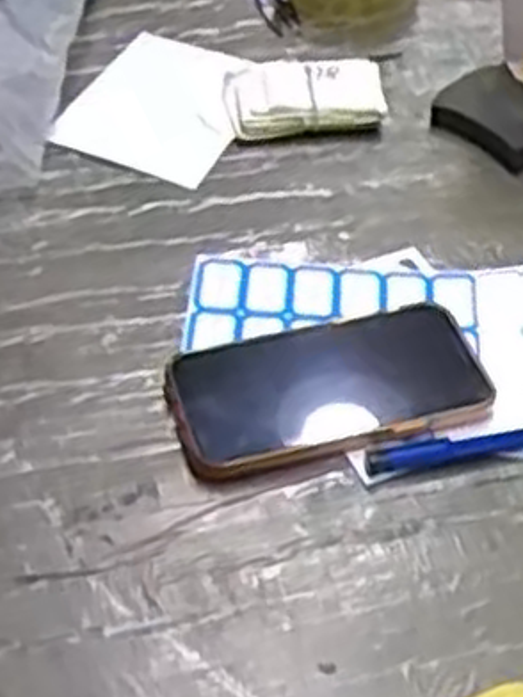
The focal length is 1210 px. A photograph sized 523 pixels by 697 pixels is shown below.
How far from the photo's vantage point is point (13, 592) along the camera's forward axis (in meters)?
0.506

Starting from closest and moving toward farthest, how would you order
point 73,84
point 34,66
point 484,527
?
point 484,527 < point 34,66 < point 73,84

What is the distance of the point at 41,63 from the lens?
0.697 m

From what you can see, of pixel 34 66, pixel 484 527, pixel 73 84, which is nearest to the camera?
pixel 484 527

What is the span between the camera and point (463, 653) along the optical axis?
0.498 meters

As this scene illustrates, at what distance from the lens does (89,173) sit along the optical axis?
0.701 meters

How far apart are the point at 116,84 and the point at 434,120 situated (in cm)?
20.2

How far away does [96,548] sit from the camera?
52.5 cm

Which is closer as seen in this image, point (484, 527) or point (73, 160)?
point (484, 527)

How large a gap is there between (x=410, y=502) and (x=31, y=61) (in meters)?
0.340

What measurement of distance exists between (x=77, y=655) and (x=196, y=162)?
326mm

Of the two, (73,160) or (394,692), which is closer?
(394,692)

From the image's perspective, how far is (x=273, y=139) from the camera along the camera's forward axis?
2.406 ft

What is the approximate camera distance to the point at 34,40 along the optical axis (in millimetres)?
704

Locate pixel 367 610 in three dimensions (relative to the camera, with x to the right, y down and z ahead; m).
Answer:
(0.044, 0.108, 0.507)

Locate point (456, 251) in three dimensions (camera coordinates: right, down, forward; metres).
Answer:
(0.106, -0.053, 0.663)

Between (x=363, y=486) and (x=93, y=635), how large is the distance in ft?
0.452

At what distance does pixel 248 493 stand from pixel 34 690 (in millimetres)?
127

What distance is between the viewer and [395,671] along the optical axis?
0.490 m

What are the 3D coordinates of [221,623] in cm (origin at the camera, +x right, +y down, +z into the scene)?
(-1.6, 11.2, 50.3)

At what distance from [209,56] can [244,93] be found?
49 millimetres

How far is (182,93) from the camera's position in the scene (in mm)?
747

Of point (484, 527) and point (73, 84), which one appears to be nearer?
point (484, 527)
